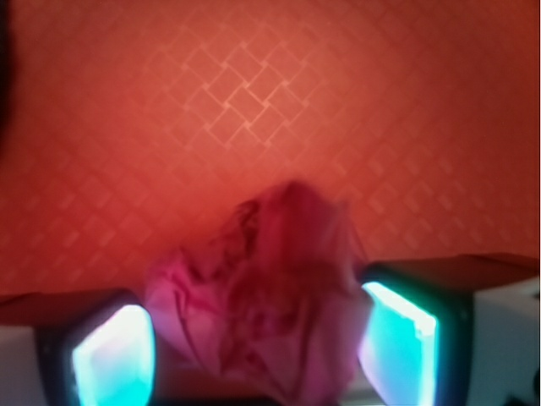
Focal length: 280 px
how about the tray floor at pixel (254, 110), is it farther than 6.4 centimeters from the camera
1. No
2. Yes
2

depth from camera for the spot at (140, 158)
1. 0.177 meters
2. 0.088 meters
2

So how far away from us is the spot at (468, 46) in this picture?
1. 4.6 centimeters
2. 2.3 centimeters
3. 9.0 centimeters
3

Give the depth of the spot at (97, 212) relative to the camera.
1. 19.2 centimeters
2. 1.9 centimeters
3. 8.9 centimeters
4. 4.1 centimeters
3

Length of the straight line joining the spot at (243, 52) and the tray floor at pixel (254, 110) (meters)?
0.018 meters

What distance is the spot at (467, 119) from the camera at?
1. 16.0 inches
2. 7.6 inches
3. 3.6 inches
3

